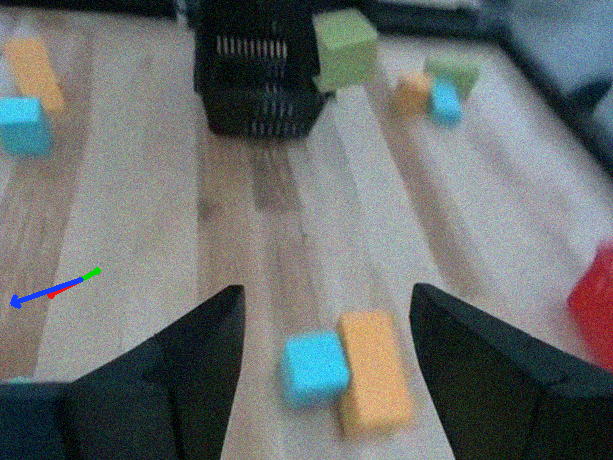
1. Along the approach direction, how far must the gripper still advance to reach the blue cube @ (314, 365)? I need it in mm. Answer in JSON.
{"estimate_mm": 84}
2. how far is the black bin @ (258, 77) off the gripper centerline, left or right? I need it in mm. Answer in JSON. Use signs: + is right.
{"right_mm": -45}
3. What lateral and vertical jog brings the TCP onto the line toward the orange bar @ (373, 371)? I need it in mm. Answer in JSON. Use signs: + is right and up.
{"right_mm": 34, "up_mm": -91}
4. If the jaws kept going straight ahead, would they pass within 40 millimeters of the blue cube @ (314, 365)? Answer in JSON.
{"estimate": false}
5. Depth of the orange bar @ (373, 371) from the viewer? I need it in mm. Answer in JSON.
{"estimate_mm": 222}
